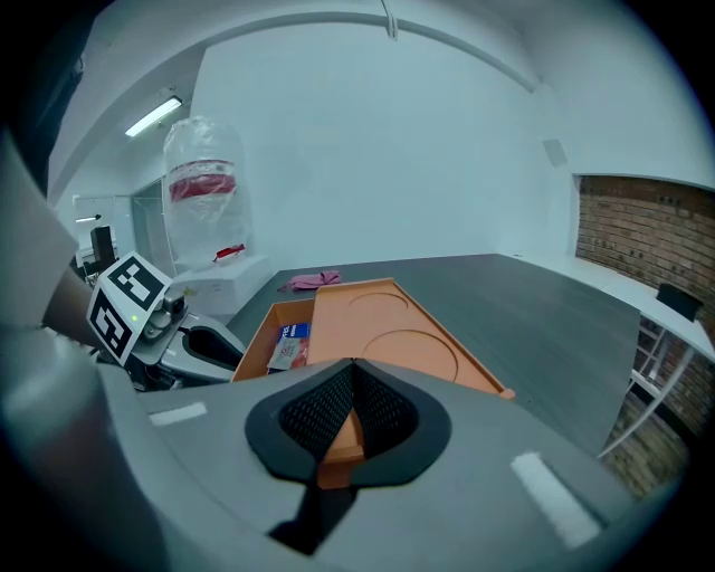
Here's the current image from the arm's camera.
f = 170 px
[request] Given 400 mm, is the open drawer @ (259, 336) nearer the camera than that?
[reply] yes
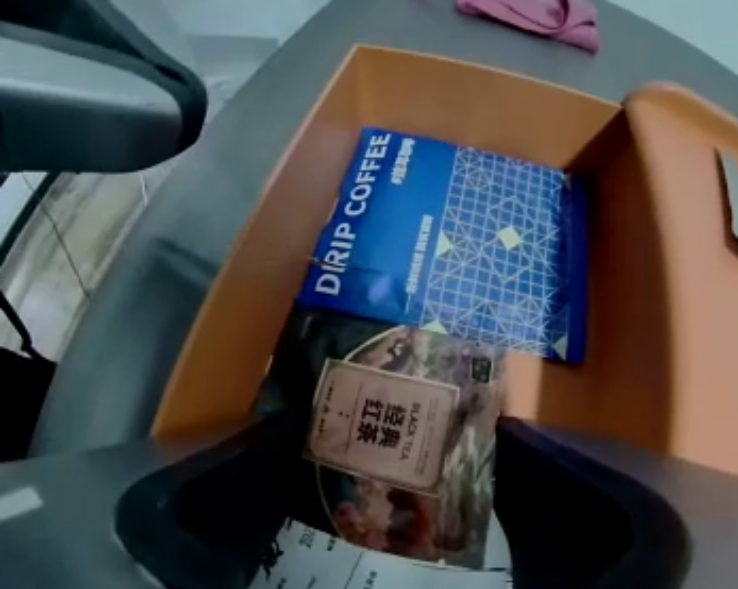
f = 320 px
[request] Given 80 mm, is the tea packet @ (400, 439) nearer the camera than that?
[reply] no
